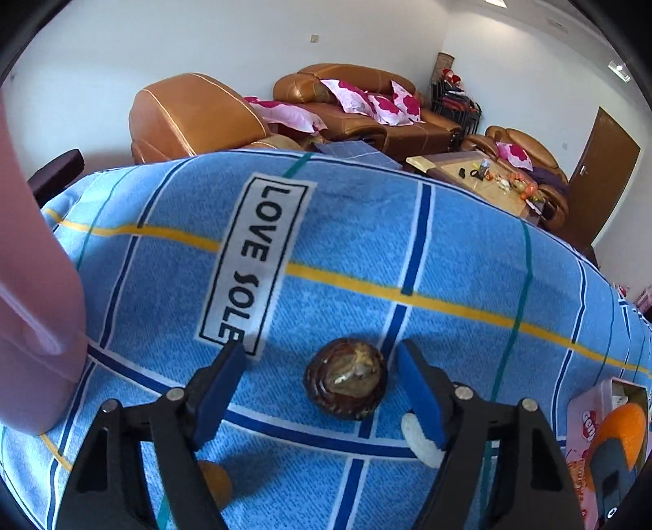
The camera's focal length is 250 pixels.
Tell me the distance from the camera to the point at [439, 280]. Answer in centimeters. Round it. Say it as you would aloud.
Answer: Twelve centimetres
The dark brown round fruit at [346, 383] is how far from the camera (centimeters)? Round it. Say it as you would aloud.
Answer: Nine centimetres
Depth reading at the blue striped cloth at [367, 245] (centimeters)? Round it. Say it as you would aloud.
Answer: Twelve centimetres
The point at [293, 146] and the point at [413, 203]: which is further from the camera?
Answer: The point at [293, 146]
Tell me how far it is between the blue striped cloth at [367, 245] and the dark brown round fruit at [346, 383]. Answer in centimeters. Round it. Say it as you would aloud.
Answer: Six centimetres
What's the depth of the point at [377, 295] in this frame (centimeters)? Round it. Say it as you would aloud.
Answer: Twelve centimetres
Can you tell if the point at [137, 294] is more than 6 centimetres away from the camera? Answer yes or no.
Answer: Yes
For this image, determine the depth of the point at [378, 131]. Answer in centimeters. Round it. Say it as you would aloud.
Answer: One hundred fifty-four centimetres
